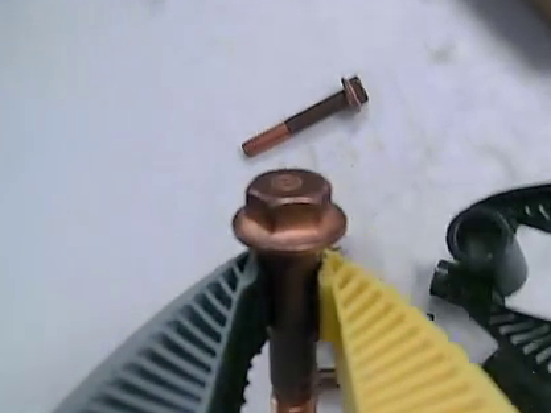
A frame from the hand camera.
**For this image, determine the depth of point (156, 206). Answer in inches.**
It's roughly 13.4 in from the lens.

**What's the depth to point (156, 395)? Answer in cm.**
Estimated at 9.4 cm.

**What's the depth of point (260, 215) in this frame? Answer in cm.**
Depth: 11.2 cm.

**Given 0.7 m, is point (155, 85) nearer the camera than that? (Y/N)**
Y

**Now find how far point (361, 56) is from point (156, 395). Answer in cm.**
It's about 26.5 cm.

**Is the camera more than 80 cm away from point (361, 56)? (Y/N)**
N

